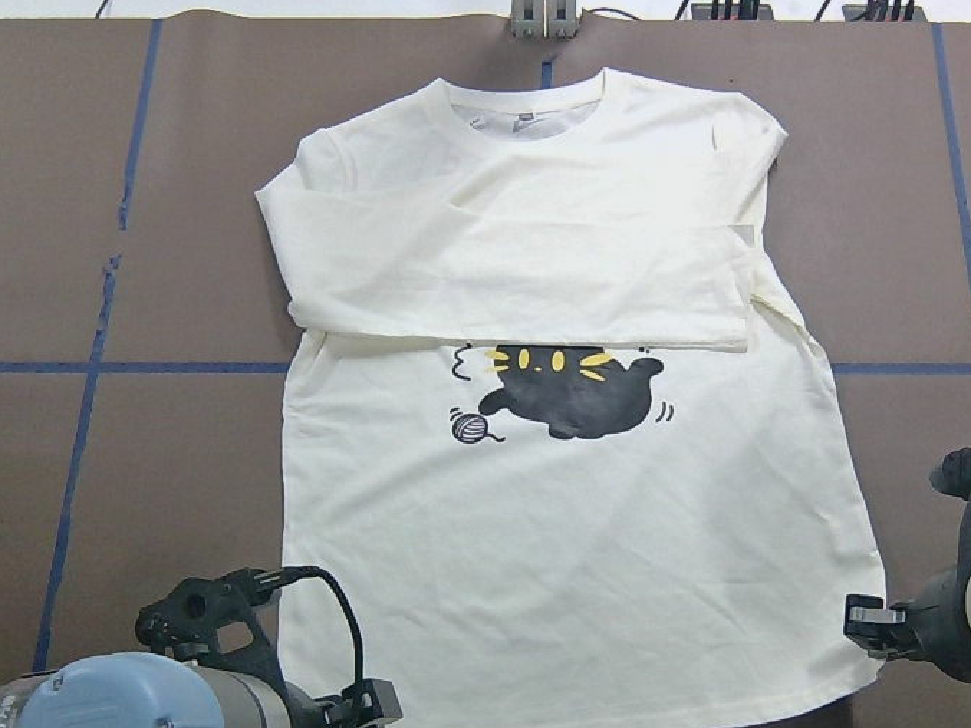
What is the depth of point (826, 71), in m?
1.02
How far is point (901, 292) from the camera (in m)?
0.93
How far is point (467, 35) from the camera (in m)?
1.03
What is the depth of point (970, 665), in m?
0.58
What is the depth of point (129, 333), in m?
0.90
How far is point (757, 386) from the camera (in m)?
0.89
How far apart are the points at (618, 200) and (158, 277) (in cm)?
43.6
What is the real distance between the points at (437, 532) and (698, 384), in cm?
26.3
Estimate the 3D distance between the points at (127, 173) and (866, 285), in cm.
71.4
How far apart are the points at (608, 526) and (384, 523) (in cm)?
18.9
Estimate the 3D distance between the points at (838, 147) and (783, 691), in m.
0.54
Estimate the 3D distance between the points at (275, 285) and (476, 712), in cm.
43.3
